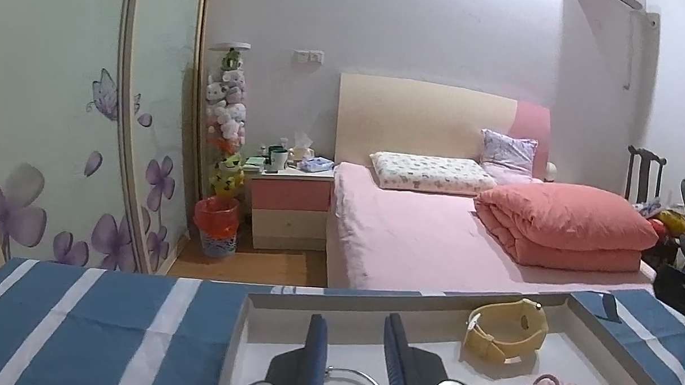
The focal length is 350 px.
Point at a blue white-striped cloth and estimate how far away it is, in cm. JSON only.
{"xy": [81, 337], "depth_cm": 22.9}
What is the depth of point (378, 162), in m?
1.855
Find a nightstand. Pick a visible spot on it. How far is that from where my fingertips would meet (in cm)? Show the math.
Where the fingertips would meet: pixel (355, 331), depth ≈ 13.1 cm
Nightstand: pixel (289, 202), depth ≈ 186.0 cm
Forward = object depth − fingertip depth = 186.0 − 13.1 = 172.9 cm
Right of the fingertips ≈ -36.3 cm
Down from the fingertips ≈ -24.4 cm
Straight-line distance = √(forward² + right² + down²) = √(172.9² + (-36.3)² + (-24.4)²) = 178.3 cm
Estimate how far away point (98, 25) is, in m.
0.776
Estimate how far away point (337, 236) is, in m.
1.405
